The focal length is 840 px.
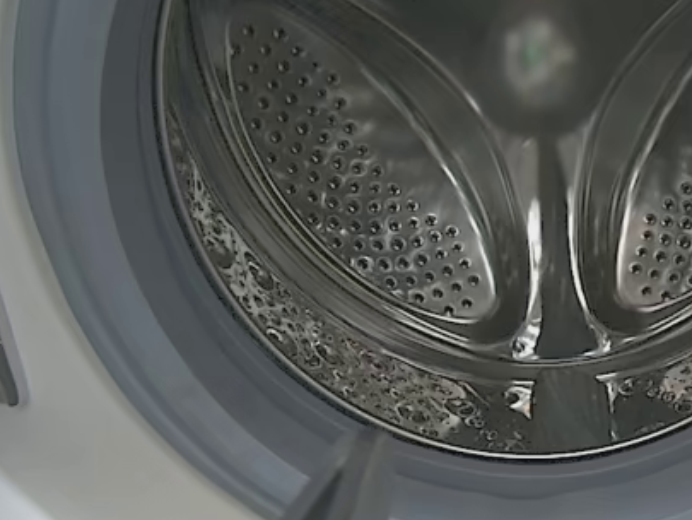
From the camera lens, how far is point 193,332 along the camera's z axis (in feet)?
1.07

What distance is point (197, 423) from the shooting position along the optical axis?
31.2 cm

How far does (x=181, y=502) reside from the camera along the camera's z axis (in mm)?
329

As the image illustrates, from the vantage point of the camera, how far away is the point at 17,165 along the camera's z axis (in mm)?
302

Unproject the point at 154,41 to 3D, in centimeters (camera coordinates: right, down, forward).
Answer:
(-6.3, -7.3, 32.4)

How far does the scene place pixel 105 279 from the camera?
0.30 metres

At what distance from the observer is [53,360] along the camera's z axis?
1.041 feet

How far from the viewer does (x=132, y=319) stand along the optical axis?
0.31 meters

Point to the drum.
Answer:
[523, 98]

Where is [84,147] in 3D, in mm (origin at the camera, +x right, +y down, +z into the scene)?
(-79, -33, 297)

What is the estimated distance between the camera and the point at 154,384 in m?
0.31
